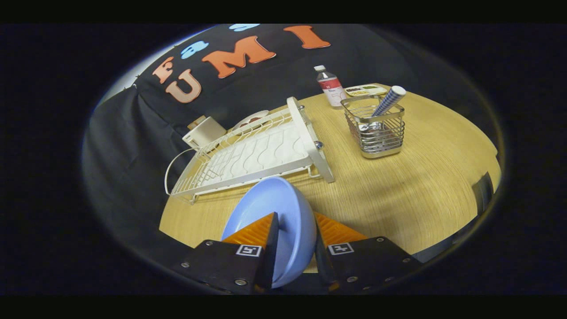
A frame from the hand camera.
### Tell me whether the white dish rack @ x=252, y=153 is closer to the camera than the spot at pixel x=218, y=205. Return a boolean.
False

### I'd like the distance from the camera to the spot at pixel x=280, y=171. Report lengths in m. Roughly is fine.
0.23 m.

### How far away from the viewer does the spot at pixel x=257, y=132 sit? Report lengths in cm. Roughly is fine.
48 cm.

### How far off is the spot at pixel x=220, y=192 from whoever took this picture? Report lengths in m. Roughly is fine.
0.36 m.

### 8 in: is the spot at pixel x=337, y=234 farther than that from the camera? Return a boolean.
False

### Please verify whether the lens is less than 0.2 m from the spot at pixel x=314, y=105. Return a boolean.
False

